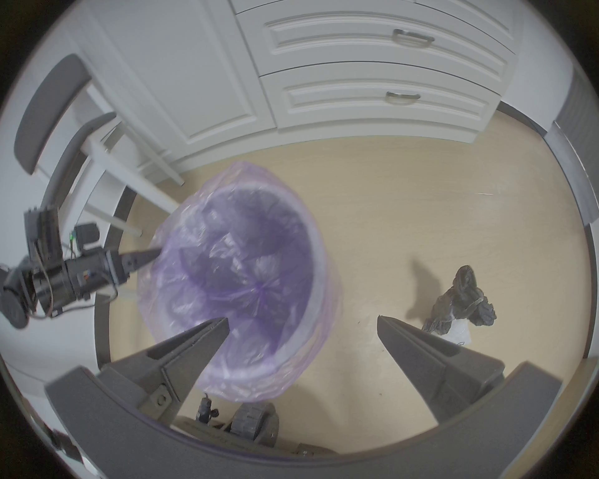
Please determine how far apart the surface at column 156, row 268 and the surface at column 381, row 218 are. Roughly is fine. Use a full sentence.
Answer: The segment joining the surface at column 156, row 268 and the surface at column 381, row 218 has a length of 48 centimeters.
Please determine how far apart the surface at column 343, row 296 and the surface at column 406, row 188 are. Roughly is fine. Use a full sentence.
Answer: The segment joining the surface at column 343, row 296 and the surface at column 406, row 188 has a length of 35 centimeters.
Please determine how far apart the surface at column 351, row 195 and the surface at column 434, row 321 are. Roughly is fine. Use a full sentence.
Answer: The segment joining the surface at column 351, row 195 and the surface at column 434, row 321 has a length of 36 centimeters.
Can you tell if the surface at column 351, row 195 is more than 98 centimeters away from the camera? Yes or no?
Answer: No.
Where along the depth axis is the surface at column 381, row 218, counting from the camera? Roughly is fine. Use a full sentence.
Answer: Seen from the camera, the surface at column 381, row 218 lies at a depth of 39 centimeters.
